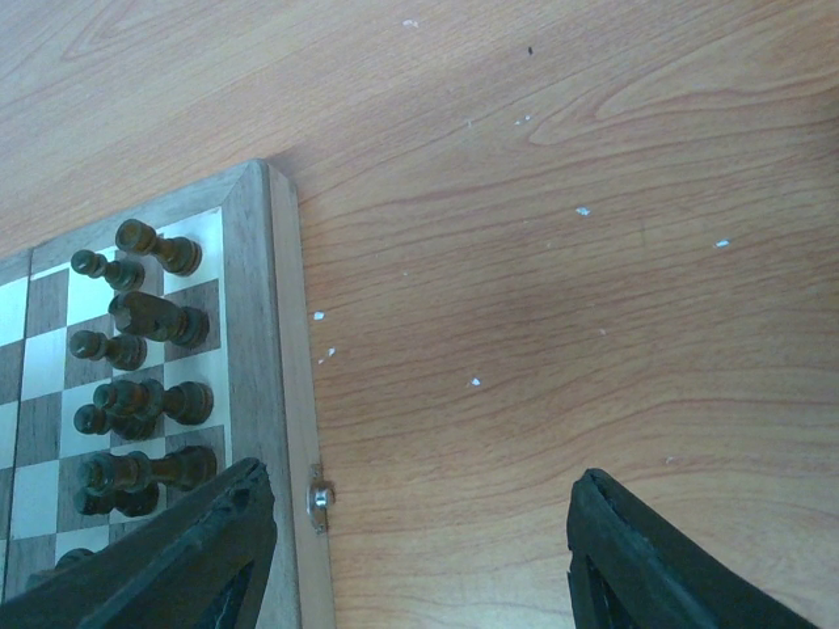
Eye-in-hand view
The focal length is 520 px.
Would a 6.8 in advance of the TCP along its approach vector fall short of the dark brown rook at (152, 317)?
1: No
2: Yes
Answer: 1
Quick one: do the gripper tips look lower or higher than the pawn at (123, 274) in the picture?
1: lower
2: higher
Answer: 1
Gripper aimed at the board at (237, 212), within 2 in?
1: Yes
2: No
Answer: 2
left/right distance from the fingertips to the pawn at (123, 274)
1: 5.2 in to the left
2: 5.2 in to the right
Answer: 1
